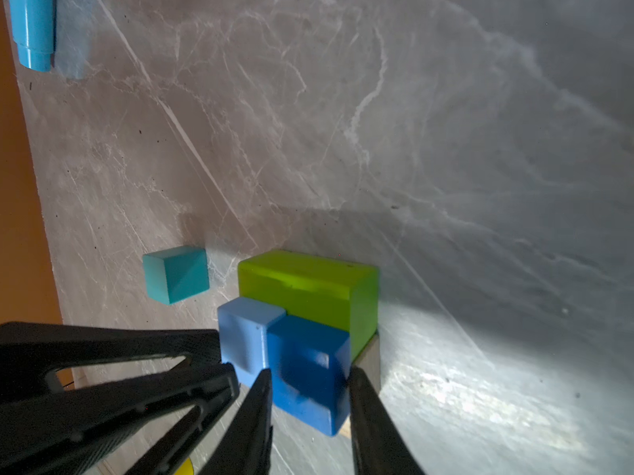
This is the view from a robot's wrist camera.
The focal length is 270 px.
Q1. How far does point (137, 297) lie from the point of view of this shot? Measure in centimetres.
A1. ~27.0 cm

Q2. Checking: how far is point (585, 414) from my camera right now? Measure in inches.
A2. ~3.6 in

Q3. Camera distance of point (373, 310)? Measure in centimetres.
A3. ~11.9 cm

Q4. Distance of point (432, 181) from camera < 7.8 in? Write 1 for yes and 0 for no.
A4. 1

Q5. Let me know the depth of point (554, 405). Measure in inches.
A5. ~3.7 in

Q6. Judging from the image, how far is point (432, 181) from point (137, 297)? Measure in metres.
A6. ~0.293 m

